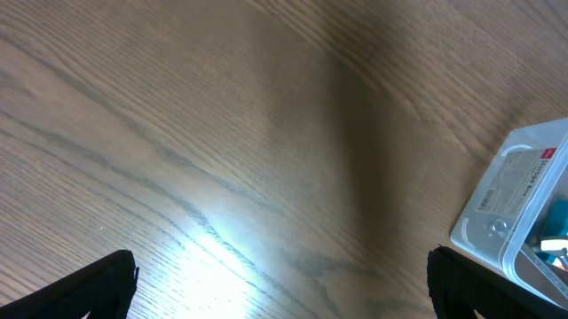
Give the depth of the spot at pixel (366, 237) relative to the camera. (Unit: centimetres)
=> 34.1
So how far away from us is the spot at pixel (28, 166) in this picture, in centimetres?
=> 31.4
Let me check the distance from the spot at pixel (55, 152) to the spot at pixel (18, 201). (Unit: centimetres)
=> 6.6
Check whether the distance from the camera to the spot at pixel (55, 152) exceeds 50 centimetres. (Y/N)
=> N
